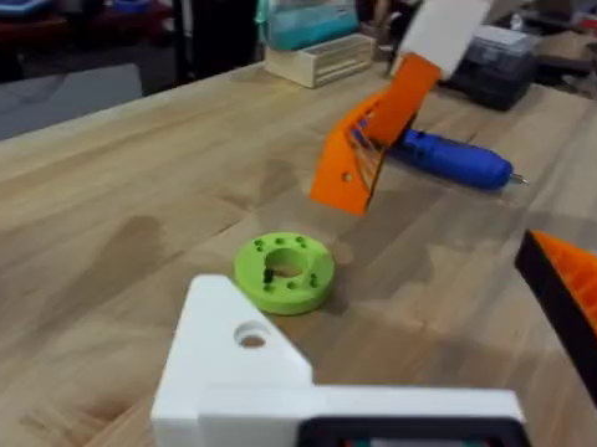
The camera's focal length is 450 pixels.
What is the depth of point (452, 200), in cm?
53.2
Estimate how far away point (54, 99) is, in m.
1.426
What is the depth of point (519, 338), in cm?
37.3
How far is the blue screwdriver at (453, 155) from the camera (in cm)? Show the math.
Real span ≈ 4.6 cm
Edges: (447, 179), (458, 142)
Apparent span = √((458 − 447)² + (179 − 142)²) = 39 px
Depth = focal length × real span ÷ apparent span = 450 × 4.6 ÷ 39 = 53.1 cm
